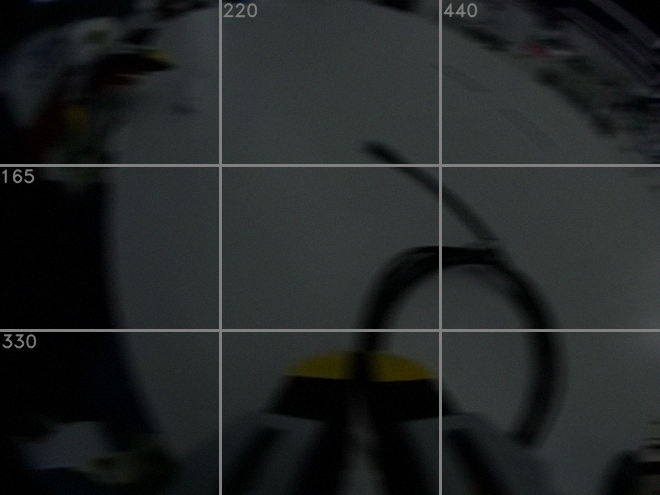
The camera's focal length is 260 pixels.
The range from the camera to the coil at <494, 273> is 7 inches.
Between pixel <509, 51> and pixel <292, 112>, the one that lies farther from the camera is pixel <509, 51>.
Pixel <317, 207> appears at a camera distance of 8 inches.
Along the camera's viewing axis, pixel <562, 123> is 15 inches out.
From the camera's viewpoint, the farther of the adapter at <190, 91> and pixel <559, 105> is pixel <559, 105>.
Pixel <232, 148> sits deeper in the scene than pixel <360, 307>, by 3 inches.
